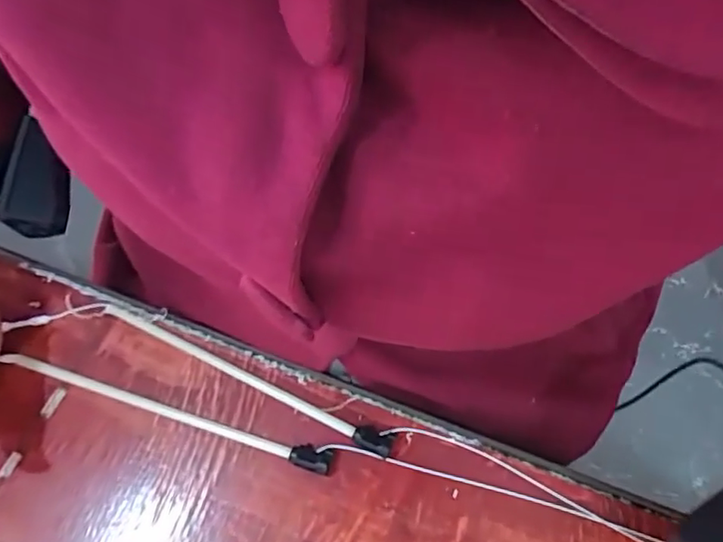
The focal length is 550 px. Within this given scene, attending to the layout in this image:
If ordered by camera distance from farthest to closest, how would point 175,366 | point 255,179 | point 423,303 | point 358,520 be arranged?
1. point 175,366
2. point 358,520
3. point 423,303
4. point 255,179

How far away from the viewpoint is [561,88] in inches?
5.11

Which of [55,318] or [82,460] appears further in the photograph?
[55,318]

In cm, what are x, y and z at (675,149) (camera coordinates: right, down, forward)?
(7.9, -3.1, 12.9)

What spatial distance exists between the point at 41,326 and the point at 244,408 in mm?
140

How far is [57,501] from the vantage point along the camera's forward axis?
0.333 meters

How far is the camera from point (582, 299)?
0.200 metres

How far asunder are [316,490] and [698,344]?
0.930 meters

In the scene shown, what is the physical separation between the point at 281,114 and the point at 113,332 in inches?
9.91

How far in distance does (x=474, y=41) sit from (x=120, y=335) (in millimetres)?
310

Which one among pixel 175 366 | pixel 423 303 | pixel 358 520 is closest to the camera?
pixel 423 303

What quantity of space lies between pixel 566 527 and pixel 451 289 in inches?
7.46

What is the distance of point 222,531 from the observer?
31.6 centimetres

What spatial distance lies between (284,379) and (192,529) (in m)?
0.092

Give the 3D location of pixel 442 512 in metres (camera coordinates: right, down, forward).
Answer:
(0.047, 0.136, 0.311)

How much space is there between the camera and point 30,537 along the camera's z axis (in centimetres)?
32.4

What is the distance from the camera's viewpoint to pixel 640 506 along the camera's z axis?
0.305m

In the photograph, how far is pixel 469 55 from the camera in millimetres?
141

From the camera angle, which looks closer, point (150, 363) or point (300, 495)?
point (300, 495)

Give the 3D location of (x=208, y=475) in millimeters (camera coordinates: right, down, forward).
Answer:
(-84, 115, 330)

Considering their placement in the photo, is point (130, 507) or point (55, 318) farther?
point (55, 318)

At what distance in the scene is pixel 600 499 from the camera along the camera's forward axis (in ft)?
1.009

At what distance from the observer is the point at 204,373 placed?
1.177 feet
